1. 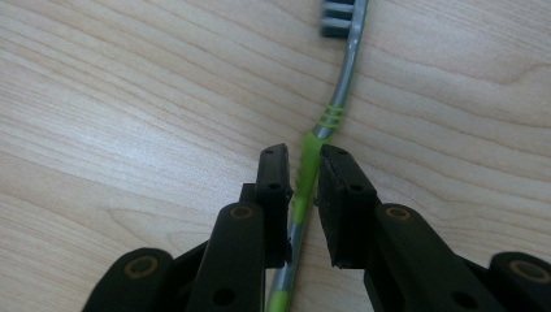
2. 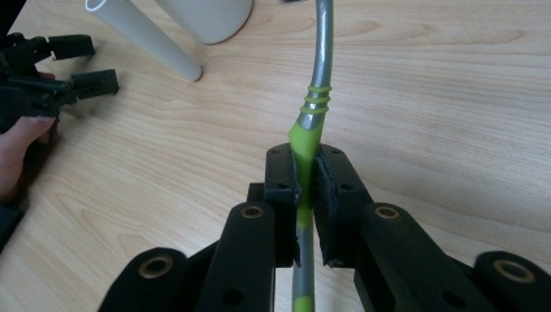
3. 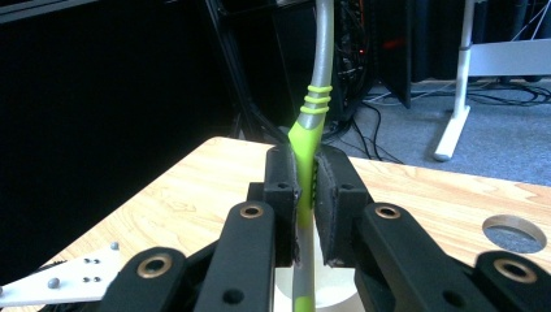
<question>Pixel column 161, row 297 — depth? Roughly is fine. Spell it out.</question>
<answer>Two inches</answer>
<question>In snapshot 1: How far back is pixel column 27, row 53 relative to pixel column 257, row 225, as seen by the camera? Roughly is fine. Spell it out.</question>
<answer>Two inches</answer>
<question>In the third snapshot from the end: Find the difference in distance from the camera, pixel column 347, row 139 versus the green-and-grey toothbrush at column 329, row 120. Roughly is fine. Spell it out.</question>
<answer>One inch</answer>
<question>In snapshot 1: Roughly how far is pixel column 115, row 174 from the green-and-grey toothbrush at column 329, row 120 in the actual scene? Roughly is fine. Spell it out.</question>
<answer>Four inches</answer>
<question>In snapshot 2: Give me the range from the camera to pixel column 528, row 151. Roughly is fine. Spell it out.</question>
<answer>Six inches</answer>
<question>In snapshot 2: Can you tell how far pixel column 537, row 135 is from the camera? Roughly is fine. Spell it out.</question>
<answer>Six inches</answer>
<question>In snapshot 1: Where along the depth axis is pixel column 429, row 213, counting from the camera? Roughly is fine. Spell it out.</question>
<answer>Five inches</answer>
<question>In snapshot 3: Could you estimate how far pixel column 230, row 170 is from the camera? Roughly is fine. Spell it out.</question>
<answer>Twenty inches</answer>
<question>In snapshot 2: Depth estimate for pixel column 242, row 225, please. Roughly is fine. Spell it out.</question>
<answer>Three inches</answer>
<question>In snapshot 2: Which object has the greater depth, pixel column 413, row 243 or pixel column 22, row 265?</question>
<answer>Pixel column 22, row 265</answer>
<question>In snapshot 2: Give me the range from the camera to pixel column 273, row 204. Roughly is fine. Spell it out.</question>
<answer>Three inches</answer>
